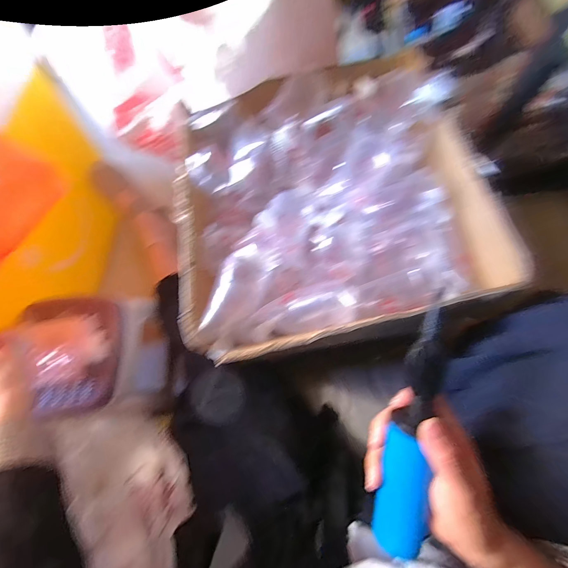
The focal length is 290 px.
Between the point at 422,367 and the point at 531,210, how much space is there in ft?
2.424

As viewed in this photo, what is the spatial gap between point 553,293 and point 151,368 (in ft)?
2.247

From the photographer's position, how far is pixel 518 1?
0.715 m

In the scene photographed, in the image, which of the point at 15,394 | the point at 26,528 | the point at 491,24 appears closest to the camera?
the point at 26,528

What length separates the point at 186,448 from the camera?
50.8cm

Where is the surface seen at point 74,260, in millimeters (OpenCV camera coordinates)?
(-535, -61, 730)

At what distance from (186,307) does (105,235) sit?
579 millimetres

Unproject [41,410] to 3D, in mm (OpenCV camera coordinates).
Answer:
(-402, 210, 476)

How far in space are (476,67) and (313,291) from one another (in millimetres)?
996

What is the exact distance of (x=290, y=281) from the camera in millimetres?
452

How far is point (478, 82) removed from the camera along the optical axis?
70.1 centimetres

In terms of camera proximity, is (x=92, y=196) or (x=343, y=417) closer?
(x=343, y=417)

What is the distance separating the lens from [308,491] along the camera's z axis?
39.2 centimetres

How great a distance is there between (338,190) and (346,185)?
0.017m

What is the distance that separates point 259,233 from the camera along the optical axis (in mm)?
395

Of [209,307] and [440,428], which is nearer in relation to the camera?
[440,428]

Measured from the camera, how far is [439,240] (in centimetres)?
39.3

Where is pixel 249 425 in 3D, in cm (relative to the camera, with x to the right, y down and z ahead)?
(-5.3, 21.8, 43.9)

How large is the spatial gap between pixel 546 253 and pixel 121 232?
1117 mm

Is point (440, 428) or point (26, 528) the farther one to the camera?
point (26, 528)

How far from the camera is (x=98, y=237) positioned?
0.753 meters

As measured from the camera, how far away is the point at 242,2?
1.178 feet

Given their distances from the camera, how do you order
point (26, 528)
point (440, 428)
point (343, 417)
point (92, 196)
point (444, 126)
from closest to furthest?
1. point (440, 428)
2. point (26, 528)
3. point (444, 126)
4. point (343, 417)
5. point (92, 196)
